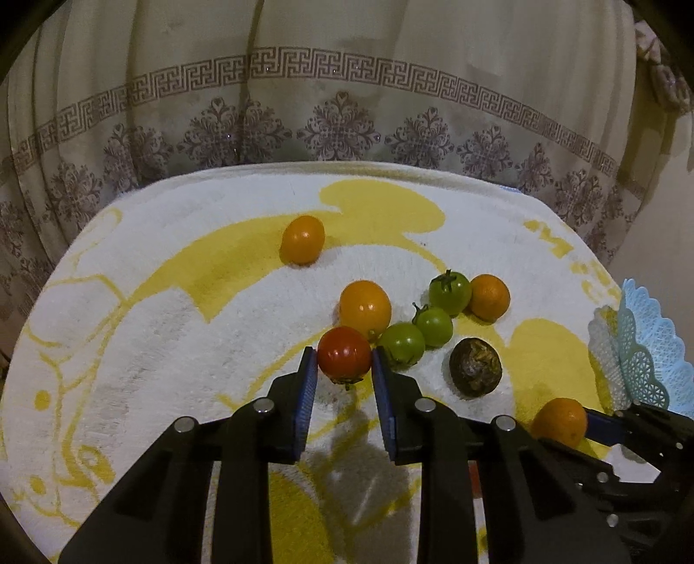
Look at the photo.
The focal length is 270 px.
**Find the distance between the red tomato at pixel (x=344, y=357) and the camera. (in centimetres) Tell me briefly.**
In this image, the depth of the red tomato at pixel (x=344, y=357) is roughly 11.5 centimetres.

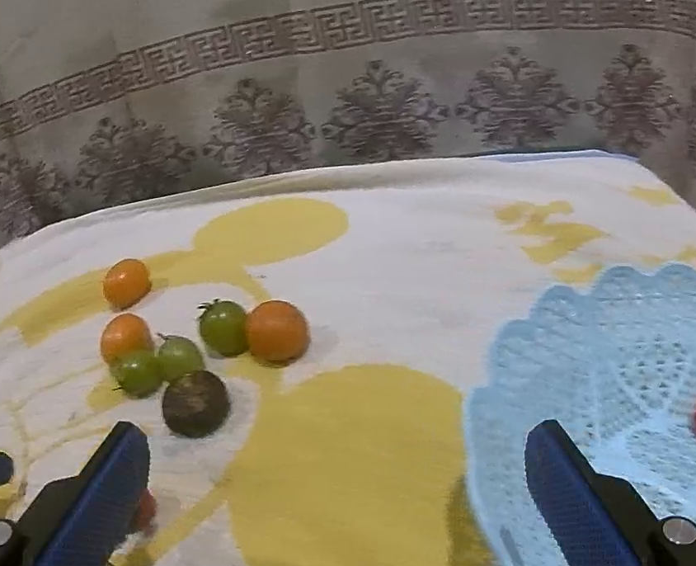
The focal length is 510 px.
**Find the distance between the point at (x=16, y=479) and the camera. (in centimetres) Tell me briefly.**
In this image, the depth of the point at (x=16, y=479) is roughly 24.7 centimetres.

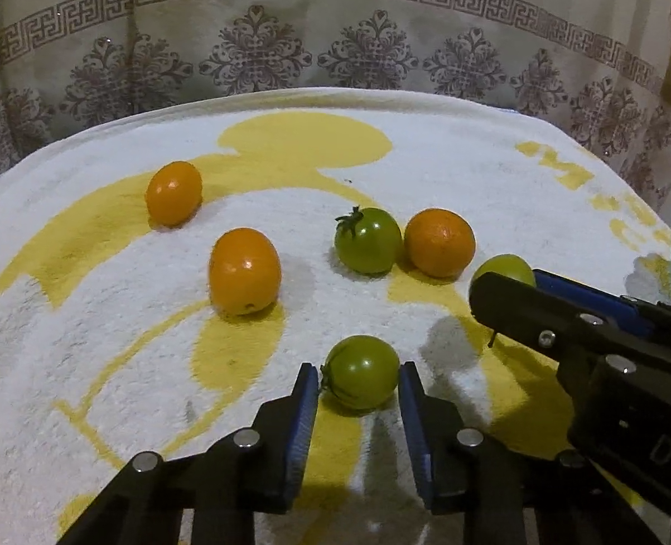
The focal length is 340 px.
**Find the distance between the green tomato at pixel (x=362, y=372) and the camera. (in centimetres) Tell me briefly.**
In this image, the depth of the green tomato at pixel (x=362, y=372) is roughly 11.5 centimetres.

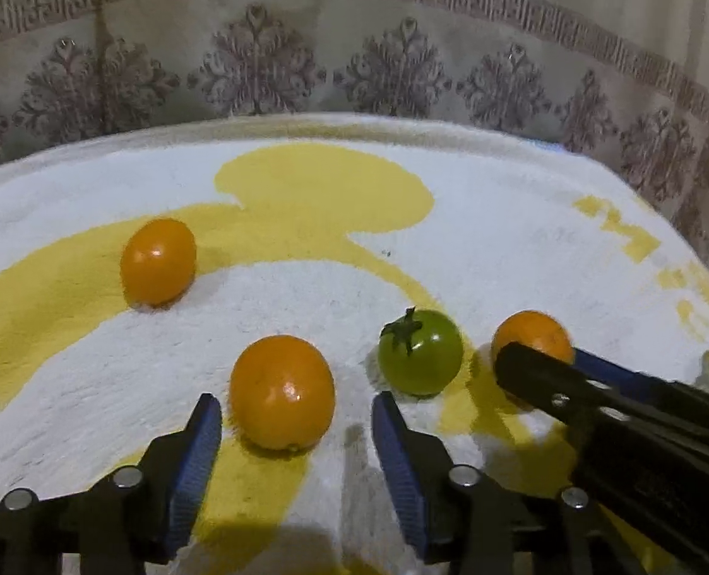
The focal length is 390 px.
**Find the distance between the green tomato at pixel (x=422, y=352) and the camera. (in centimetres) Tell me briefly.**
In this image, the depth of the green tomato at pixel (x=422, y=352) is roughly 14.3 centimetres.

